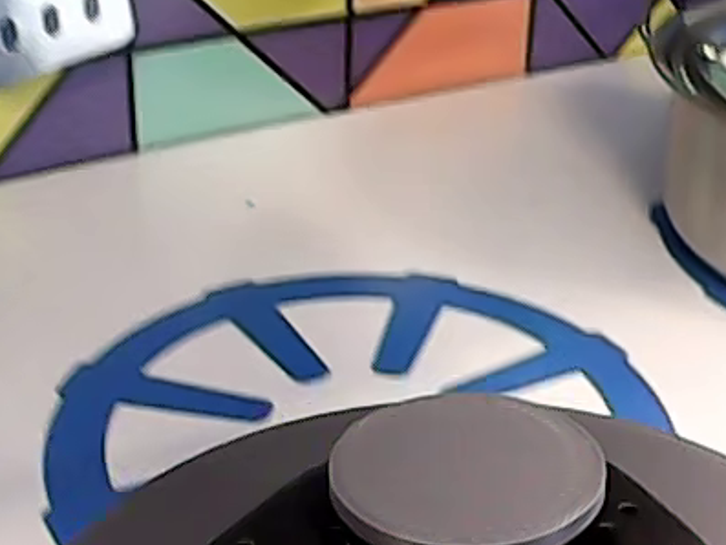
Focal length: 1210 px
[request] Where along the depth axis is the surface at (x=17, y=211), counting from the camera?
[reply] Depth: 10.4 inches.
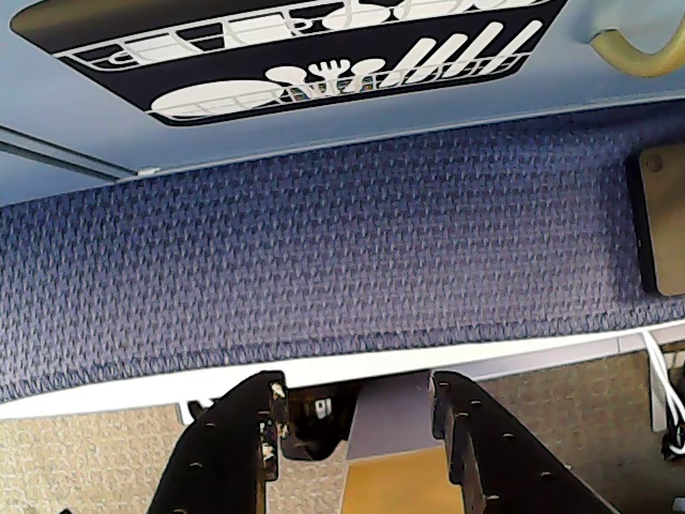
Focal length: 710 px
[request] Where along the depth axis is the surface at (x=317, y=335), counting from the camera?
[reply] Depth: 13.1 inches.
